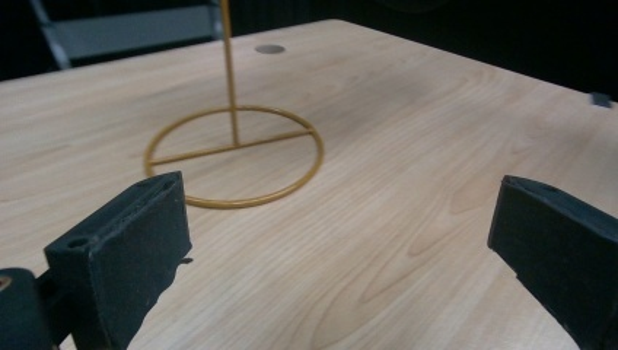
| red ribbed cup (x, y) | not in frame |
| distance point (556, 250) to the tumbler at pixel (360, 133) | no tumbler in view |
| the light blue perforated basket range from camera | no light blue perforated basket in view |
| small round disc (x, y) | (270, 48) |
